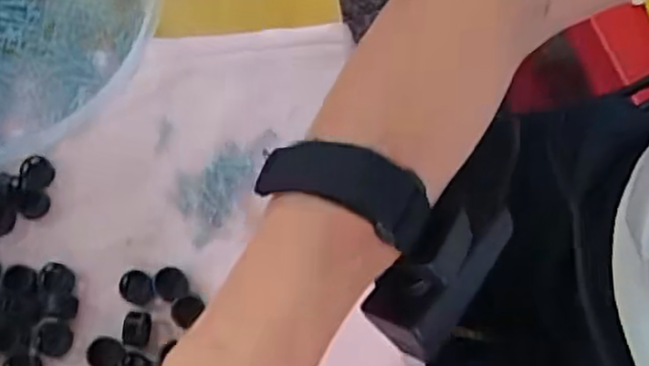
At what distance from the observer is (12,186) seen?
35.4 cm

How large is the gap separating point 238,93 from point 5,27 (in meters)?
0.147

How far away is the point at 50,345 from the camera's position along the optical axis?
0.328 meters

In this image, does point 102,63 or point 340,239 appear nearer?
point 340,239

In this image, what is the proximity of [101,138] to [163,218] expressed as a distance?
6.0cm

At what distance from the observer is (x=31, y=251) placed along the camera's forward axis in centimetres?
34.5

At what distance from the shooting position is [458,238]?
0.271 metres

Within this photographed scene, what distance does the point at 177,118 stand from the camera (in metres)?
0.375

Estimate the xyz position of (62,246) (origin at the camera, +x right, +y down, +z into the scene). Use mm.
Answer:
(-140, 34, 348)

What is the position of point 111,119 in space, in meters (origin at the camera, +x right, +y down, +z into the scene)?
(-0.121, -0.036, 0.370)

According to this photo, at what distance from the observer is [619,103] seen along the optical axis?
525mm

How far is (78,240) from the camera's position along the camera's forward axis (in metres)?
0.351

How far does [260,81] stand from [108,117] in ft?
0.295

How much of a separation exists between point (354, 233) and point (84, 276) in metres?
0.172

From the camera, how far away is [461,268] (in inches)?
10.87

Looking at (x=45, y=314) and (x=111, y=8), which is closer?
(x=45, y=314)

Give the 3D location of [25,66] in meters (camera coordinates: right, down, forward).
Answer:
(-0.177, -0.069, 0.379)

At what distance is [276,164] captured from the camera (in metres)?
0.266

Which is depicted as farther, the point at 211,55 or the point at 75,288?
the point at 211,55

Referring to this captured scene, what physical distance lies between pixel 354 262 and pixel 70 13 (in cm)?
25.8

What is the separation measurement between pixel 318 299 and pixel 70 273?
16.8 centimetres

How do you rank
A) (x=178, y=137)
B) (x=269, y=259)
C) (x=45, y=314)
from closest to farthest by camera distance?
(x=269, y=259), (x=45, y=314), (x=178, y=137)

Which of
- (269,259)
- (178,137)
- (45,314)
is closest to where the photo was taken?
(269,259)
